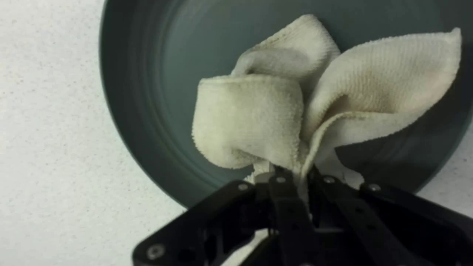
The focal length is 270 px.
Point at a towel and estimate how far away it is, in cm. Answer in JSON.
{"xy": [332, 84], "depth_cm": 14.2}
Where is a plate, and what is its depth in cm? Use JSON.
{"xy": [174, 43], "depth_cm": 21.2}
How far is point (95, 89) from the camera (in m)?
0.252
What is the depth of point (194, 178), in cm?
24.7
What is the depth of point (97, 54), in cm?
23.8
